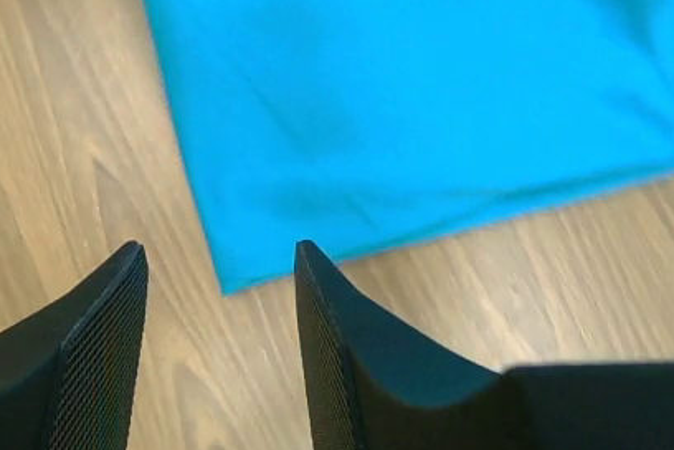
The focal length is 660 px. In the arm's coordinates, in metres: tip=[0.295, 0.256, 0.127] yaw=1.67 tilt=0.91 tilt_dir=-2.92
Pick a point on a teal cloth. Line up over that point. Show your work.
Teal cloth: at (456, 0)
Where the gripper would land: (272, 229)
Error right in the picture ≈ 0.072 m
Error up in the picture ≈ 0.085 m
Picture right, in the arm's axes = (cos(yaw), sin(yaw)) = (cos(1.67), sin(1.67)) = (-0.099, 0.995)
Picture up, in the arm's axes = (-sin(yaw), cos(yaw)) = (-0.995, -0.099)
Move = error right × picture right + error up × picture up = 0.072 × (-0.099, 0.995) + 0.085 × (-0.995, -0.099) = (-0.092, 0.063) m
Goal = tip + move = (0.295, 0.256) + (-0.092, 0.063) = (0.203, 0.319) m
Distance to move = √((-0.092)² + 0.063²) = 0.112 m
Already lined up (within 0.02 m)? 0.112 ≥ 0.02, so no
